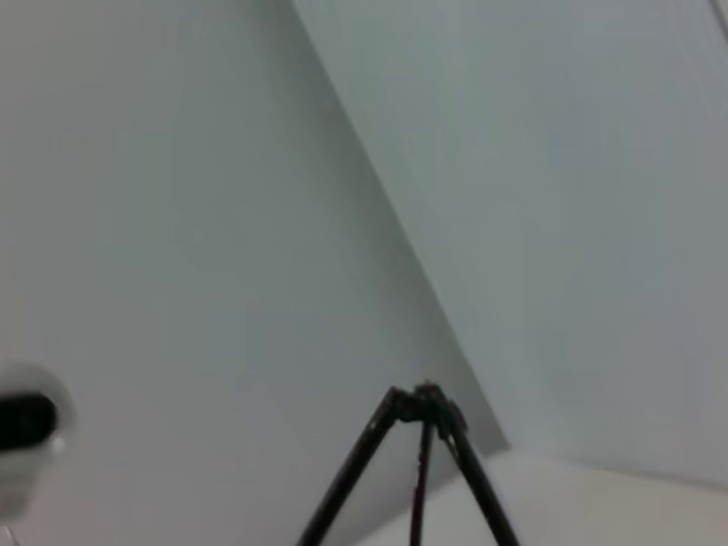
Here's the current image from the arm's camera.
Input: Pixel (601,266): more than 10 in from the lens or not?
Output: Yes
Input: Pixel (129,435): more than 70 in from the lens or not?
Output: No
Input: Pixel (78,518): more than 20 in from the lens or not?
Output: Yes
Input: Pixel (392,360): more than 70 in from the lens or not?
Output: No
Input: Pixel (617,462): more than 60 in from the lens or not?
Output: No
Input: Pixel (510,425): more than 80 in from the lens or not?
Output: No
